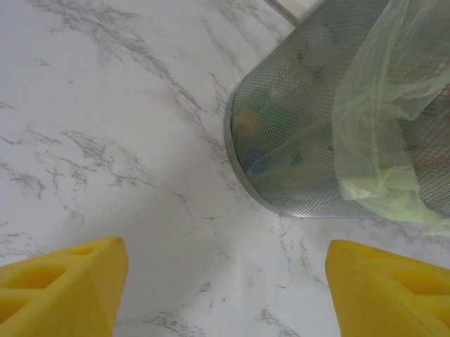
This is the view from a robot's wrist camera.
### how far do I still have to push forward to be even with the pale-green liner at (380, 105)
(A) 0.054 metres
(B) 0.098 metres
B

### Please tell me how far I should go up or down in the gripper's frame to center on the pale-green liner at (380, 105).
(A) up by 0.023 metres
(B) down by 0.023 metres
A

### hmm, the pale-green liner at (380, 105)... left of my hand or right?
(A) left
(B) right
B

